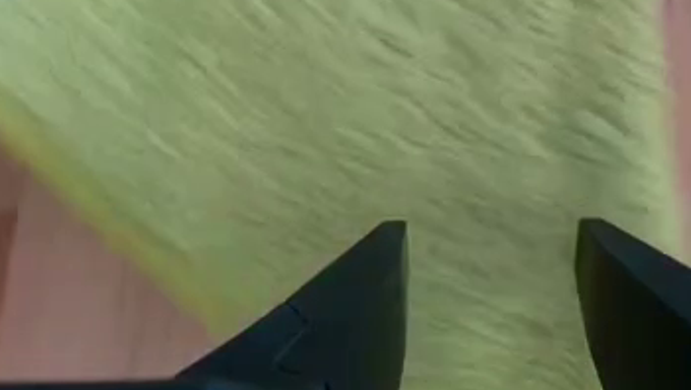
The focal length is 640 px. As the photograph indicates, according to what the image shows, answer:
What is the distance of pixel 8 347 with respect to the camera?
129mm

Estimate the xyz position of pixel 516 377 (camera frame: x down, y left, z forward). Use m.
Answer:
(0.034, -0.033, 0.120)

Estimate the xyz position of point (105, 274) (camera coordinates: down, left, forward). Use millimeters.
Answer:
(15, 45, 129)

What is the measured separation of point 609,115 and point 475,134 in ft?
0.090

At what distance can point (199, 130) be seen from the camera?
129mm

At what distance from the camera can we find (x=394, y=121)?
0.410ft

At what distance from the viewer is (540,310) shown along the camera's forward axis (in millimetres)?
120

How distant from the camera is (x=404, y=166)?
0.124 metres

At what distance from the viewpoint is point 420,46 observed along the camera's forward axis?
12.7 centimetres

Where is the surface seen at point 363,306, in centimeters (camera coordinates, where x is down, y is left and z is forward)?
(1.3, -0.2, 7.4)

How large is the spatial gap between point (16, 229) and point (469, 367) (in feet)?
0.294

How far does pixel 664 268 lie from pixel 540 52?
0.194ft

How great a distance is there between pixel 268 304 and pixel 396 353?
40 millimetres

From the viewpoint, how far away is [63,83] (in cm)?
13.1

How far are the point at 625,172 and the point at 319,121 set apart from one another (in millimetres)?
61

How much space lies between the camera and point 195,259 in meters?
0.127

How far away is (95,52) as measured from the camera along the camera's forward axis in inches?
5.15

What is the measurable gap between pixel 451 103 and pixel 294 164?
33 mm
